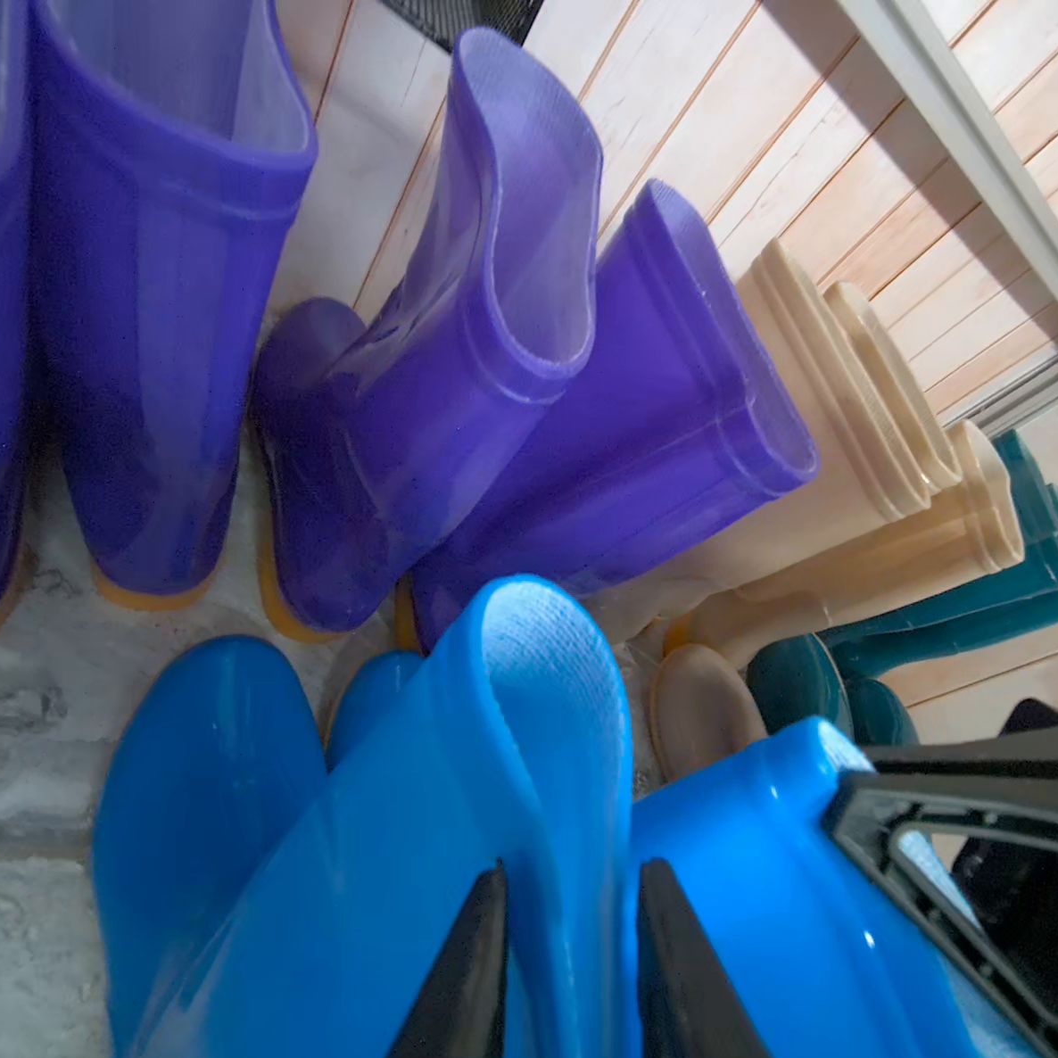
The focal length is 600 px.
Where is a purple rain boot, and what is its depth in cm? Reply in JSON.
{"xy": [396, 410], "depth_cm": 20.1}
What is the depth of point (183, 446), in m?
0.197
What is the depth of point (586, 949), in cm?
8.3
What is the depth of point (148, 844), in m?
0.243
